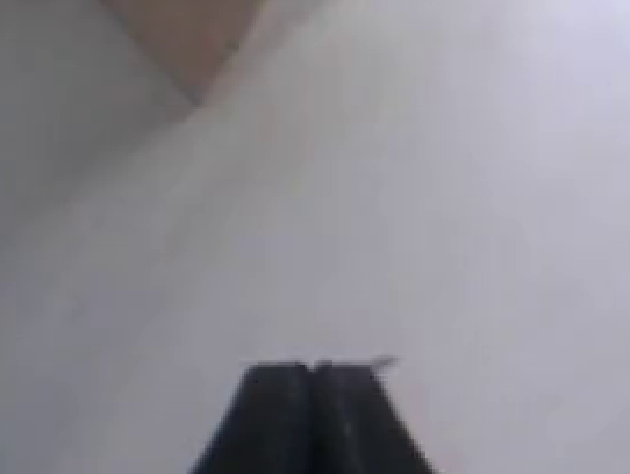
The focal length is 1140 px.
**Question:** Can you see whether the spot at (x=361, y=175) or the spot at (x=282, y=372) is farther from the camera?
(a) the spot at (x=361, y=175) (b) the spot at (x=282, y=372)
**Answer:** (a)

**Question:** Does the camera see the spot at (x=170, y=349) from a shorter distance than the spot at (x=496, y=115)?
(a) Yes (b) No
**Answer:** (a)

**Question:** Is it the spot at (x=403, y=472) or the spot at (x=89, y=115) that's closer to the camera?
(a) the spot at (x=89, y=115) (b) the spot at (x=403, y=472)
**Answer:** (b)

